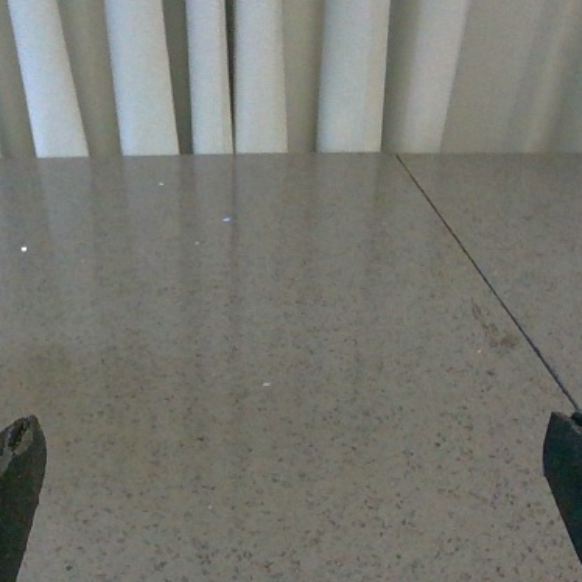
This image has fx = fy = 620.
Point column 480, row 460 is 0.00 m above the work surface.
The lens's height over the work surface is 0.23 m.
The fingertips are 0.16 m off the work surface.
